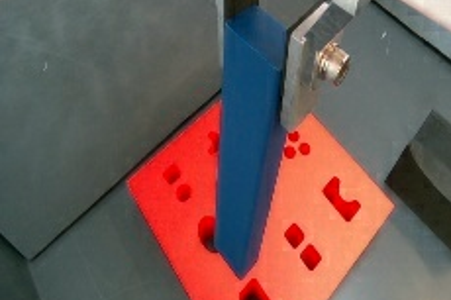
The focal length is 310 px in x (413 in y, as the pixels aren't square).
How far should the jaws open to grab the blue bar at pixel x=253, y=136?
a) 20 millimetres
b) 63 millimetres
c) 35 millimetres
c) 35 millimetres
Quick one: the blue bar at pixel x=253, y=136 or the red block at pixel x=324, y=212, which is farther out from the camera?
a) the blue bar
b) the red block
b) the red block
